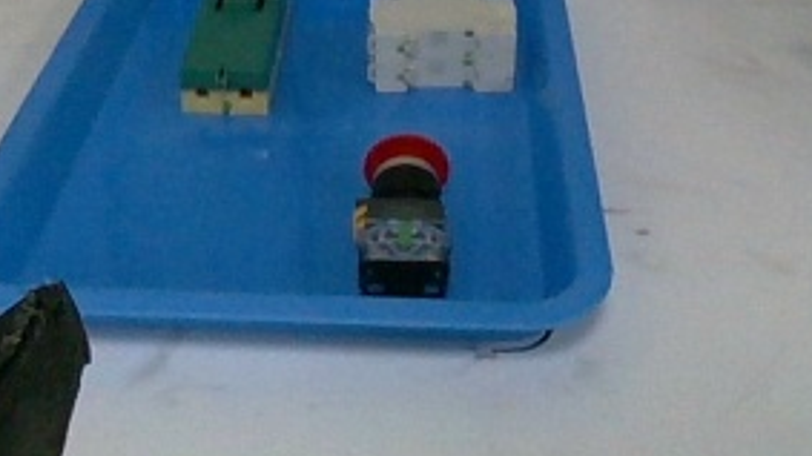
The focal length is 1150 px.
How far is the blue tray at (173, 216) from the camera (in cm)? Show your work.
Actual span ≈ 26.0 cm
Edge pixels: (12, 121), (588, 146)
Span in pixels = √((588 - 12)² + (146 - 121)²) = 577 px
Distance from the camera = focal length · actual span / span in pixels = 1150 · 26.0 / 577 = 51.8 cm
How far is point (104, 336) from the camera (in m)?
0.45
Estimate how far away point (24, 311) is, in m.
0.09
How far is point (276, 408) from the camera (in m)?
0.42
